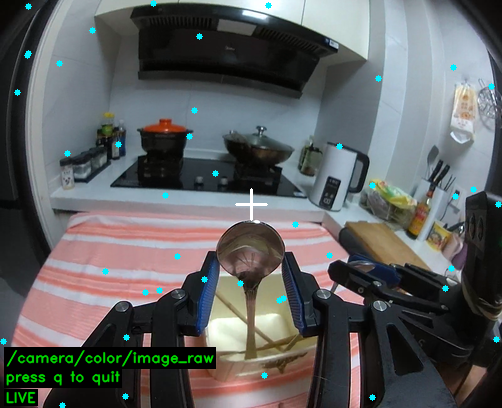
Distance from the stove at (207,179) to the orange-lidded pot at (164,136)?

~0.243 m

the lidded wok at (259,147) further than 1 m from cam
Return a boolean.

false

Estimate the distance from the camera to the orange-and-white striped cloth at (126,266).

Roughly 0.354 m from the viewpoint.

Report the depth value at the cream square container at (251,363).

Depth: 0.154 m.

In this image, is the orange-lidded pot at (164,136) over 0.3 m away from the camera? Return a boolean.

true

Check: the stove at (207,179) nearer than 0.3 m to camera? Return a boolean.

false

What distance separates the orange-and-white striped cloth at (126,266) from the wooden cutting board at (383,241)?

Somewhere around 0.711 m.

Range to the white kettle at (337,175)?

Approximately 0.634 m.

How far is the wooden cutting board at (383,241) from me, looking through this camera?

Somewhere near 0.501 m.

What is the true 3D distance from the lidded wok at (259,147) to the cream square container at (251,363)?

It comes to 0.674 m.

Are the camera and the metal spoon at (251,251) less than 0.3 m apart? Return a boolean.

true

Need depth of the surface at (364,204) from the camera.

Around 0.787 m.

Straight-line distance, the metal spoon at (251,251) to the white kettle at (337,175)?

Around 0.631 m, point to point.

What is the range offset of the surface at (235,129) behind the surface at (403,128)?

0.375 m, approximately.

